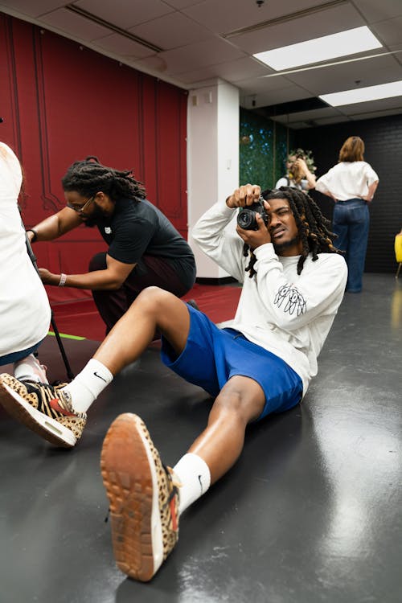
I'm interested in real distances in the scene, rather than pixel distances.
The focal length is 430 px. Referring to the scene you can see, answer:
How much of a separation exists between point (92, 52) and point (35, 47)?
2.25 ft

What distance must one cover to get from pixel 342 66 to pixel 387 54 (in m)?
0.50

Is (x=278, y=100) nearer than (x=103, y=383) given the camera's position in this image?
No

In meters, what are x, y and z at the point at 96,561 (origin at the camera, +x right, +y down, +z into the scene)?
(-0.20, 0.49, 0.81)

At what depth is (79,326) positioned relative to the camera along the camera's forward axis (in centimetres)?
301

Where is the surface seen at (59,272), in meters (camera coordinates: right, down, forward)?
(-1.40, -0.29, 4.29)

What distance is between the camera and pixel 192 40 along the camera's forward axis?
4293mm

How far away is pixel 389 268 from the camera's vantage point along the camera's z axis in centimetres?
759

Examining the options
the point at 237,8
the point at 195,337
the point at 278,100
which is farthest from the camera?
the point at 278,100

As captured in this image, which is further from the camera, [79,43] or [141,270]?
[79,43]

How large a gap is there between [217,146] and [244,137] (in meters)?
0.99

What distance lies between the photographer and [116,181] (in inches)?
81.7

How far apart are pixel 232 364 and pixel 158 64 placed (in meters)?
4.60

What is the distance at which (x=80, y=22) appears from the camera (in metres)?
3.83

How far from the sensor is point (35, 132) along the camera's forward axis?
3.91m

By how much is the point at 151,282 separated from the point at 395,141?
6.72m

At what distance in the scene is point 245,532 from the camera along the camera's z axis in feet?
2.88

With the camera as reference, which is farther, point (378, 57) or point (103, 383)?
point (378, 57)

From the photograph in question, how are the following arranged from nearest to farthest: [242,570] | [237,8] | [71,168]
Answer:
1. [242,570]
2. [71,168]
3. [237,8]

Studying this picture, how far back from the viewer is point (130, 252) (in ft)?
6.82

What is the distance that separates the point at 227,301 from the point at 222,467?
126 inches

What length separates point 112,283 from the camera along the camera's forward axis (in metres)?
2.11

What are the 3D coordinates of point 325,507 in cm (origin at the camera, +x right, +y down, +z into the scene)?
(28, 46, 97)
